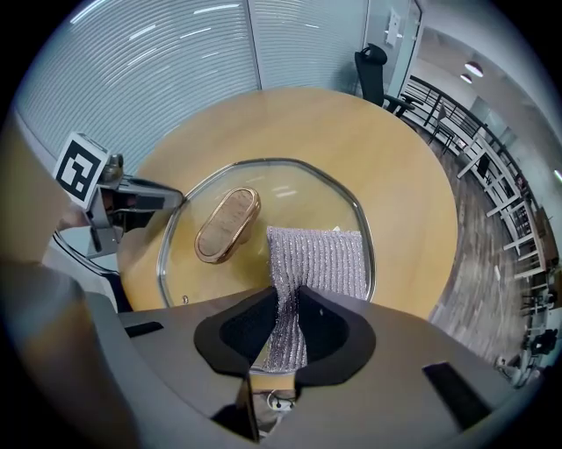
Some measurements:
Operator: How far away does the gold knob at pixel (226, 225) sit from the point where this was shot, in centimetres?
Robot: 10.7
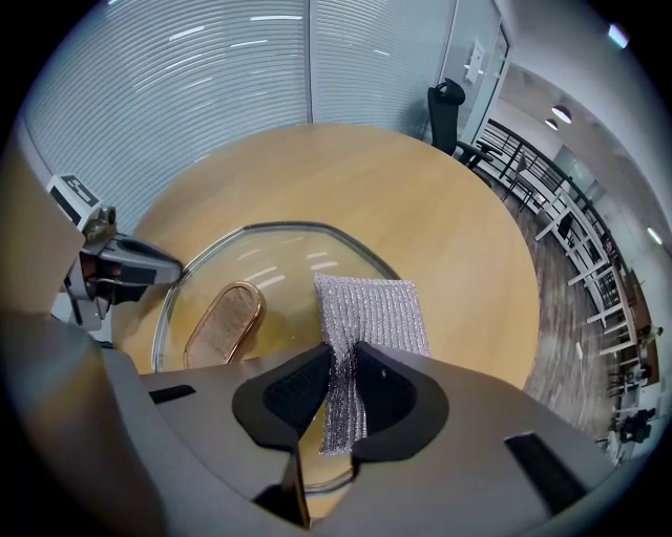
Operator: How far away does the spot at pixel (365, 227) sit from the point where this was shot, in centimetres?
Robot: 21.5
